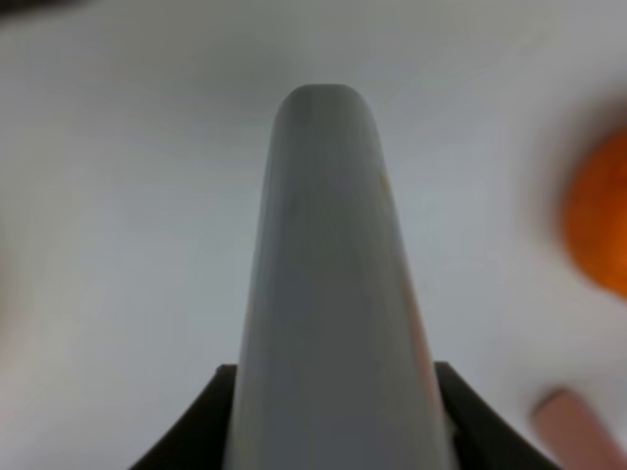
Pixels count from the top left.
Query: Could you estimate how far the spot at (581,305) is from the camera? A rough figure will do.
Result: About 28 cm
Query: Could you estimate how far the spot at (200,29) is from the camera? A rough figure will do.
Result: About 21 cm
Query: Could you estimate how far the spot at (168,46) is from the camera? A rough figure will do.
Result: About 21 cm
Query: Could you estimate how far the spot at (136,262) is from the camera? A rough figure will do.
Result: About 25 cm
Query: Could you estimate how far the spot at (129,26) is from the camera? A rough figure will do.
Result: About 21 cm
